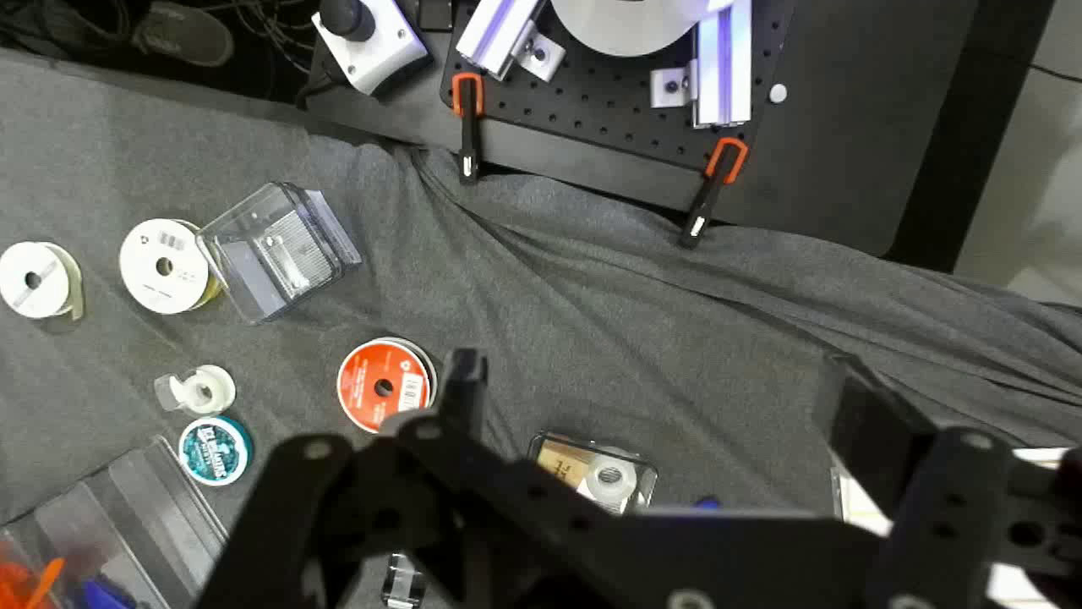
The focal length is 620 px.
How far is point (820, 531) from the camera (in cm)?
9.4
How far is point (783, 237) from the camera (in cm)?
60.7
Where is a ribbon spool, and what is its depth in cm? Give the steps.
Position in the image: (171, 282)
Edge pixels: (147, 221), (183, 311)
Span in pixels = √((183 - 147)² + (311 - 221)²) = 97 px
Actual span ≈ 10.1 cm
Distance = focal length · actual span / span in pixels = 620 · 10.1 / 97 = 64.6 cm
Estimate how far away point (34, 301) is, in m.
0.684
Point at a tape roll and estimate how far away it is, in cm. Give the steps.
Position in the image: (39, 267)
Edge pixels: (41, 243), (41, 318)
Span in pixels = 318 - 243 = 75 px
Actual span ≈ 8.3 cm
Distance = focal length · actual span / span in pixels = 620 · 8.3 / 75 = 68.6 cm
